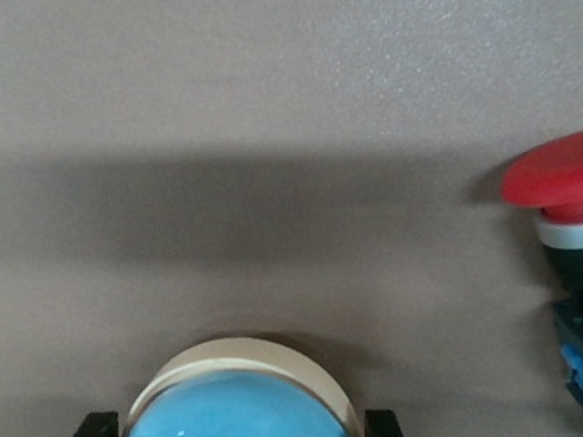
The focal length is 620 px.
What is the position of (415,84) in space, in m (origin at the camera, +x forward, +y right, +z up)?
(0.154, 0.031, 0.033)

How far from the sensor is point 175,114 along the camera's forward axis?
0.161 metres

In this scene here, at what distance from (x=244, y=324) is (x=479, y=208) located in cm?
6.9

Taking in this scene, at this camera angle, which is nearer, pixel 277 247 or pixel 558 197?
pixel 558 197

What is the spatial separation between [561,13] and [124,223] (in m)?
0.122

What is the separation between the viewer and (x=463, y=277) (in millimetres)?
162

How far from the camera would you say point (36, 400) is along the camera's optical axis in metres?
0.179

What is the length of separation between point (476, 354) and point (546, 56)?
78mm

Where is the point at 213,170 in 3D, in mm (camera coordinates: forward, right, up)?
(163, -20, 13)

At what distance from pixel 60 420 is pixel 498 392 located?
124mm

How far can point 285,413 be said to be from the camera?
0.441ft

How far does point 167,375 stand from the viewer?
0.489ft

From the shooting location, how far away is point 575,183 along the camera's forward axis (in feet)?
0.418

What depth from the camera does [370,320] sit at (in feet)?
0.544

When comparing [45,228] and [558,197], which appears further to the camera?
[45,228]

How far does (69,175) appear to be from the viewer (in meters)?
0.166

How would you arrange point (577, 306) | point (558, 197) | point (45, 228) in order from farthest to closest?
1. point (45, 228)
2. point (577, 306)
3. point (558, 197)

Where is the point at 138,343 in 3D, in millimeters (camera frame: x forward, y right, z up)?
(173, -43, -35)

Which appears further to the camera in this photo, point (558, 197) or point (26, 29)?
point (26, 29)

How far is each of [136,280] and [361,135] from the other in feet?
0.237

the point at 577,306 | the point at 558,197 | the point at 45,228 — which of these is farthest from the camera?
the point at 45,228

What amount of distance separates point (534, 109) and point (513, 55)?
14 mm

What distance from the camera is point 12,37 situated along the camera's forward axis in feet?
0.529
